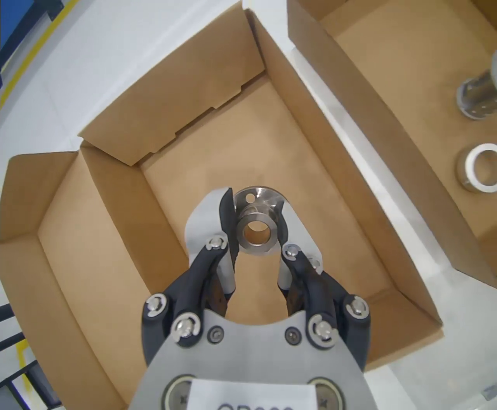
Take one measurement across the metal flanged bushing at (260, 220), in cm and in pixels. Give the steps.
True span ≈ 4.8 cm
Edges: (260, 186), (260, 254)
Span in the image = 254 − 186 = 68 px
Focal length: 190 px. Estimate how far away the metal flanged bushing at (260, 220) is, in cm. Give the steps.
Depth = focal length × true span ÷ span in the image = 190 × 4.8 ÷ 68 = 13.4 cm
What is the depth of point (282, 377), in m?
0.050
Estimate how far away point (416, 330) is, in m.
0.137
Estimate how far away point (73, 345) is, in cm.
24.4
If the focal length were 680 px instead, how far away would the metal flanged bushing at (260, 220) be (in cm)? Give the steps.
Depth = focal length × true span ÷ span in the image = 680 × 4.8 ÷ 68 = 48.0 cm
